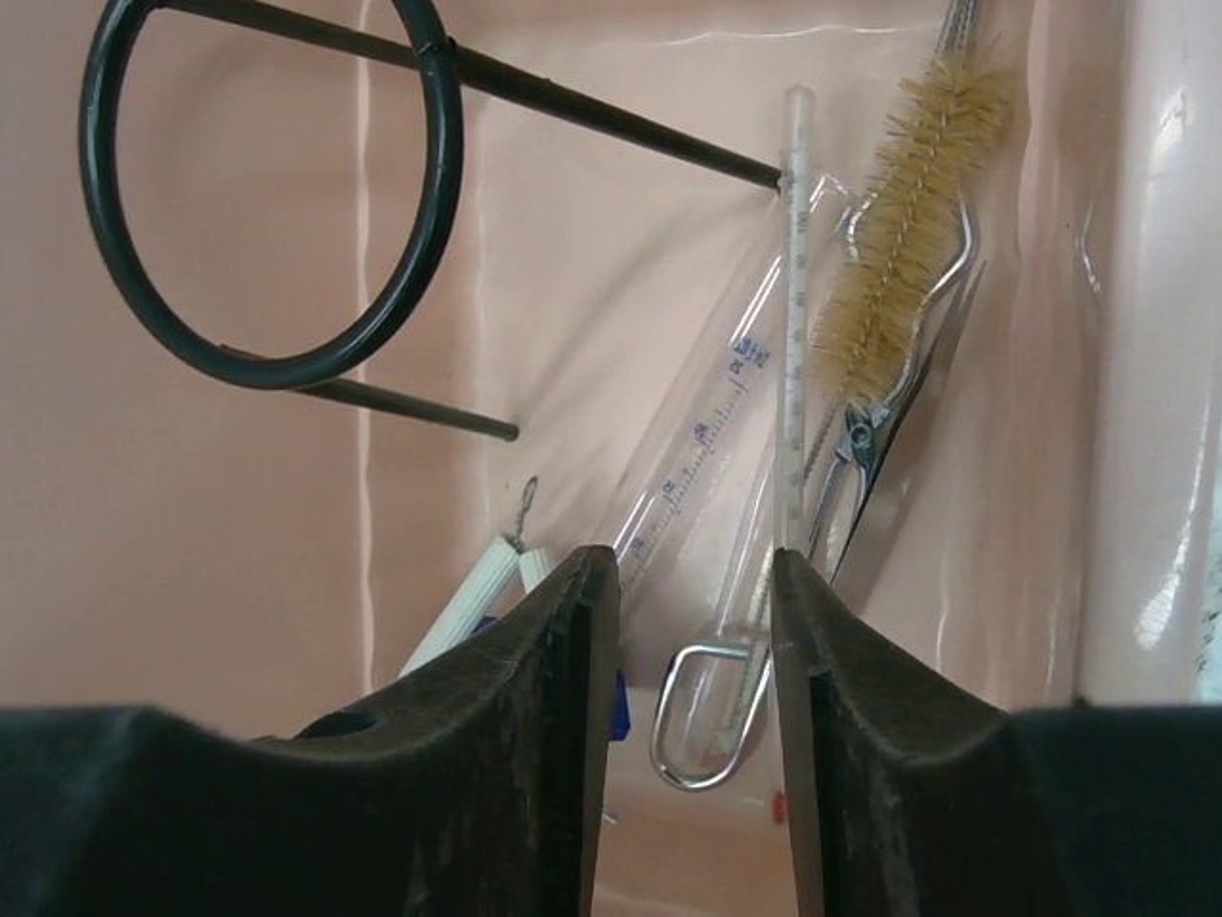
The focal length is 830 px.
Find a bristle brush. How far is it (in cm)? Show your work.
Pixel: (911, 211)
Edges: (840, 402), (973, 60)
Size in pixels = sqrt((973 - 840)**2 + (402 - 60)**2) = 367 px
Actual size ~ 9.1 cm
Depth = focal length * actual size / size in pixels = 830 * 9.1 / 367 = 20.6 cm
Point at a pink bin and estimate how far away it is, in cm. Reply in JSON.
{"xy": [1150, 383], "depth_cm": 8.3}
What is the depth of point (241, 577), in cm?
20.9
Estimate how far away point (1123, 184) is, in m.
0.083
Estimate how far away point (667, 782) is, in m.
0.259
